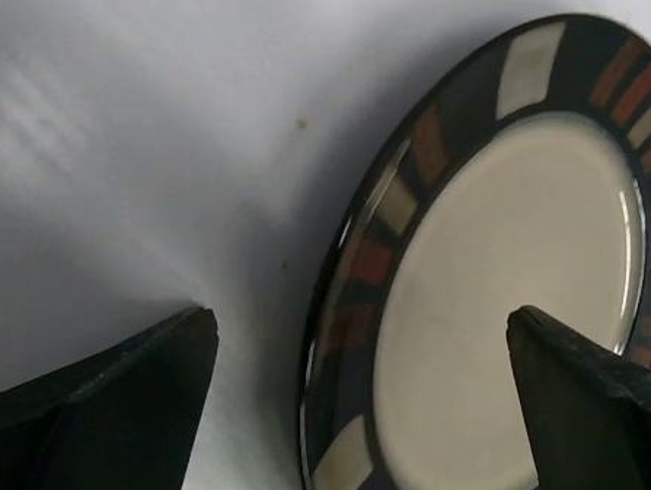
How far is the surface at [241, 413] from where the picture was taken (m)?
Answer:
0.159 metres
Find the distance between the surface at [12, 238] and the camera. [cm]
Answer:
12.1 centimetres
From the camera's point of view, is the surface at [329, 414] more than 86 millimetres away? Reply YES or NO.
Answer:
YES
